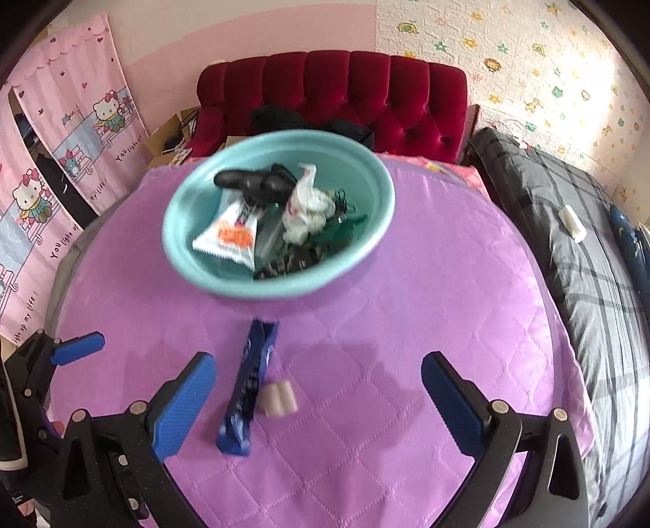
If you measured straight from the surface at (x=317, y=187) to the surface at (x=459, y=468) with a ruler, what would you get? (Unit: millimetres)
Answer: ~412 mm
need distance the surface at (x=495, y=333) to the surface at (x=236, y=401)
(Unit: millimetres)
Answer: ~302 mm
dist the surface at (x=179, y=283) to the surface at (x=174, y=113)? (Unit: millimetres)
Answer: ~1445 mm
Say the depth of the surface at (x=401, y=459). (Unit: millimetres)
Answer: ~193 mm
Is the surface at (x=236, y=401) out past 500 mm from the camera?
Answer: No
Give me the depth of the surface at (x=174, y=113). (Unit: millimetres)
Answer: ~1062 mm
